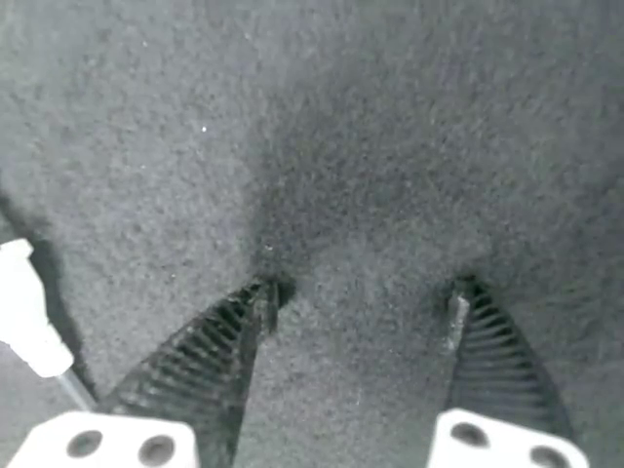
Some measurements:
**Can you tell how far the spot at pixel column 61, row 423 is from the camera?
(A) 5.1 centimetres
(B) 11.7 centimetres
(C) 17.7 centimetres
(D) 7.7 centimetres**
D

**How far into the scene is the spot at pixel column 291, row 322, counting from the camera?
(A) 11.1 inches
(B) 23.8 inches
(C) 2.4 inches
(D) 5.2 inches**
D

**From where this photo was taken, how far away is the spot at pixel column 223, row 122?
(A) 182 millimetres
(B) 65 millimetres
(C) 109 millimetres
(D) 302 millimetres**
C

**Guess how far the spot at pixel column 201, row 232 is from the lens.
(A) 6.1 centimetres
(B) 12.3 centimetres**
B

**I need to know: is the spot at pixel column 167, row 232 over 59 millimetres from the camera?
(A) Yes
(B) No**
A

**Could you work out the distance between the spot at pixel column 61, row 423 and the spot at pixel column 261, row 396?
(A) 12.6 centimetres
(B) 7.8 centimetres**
B

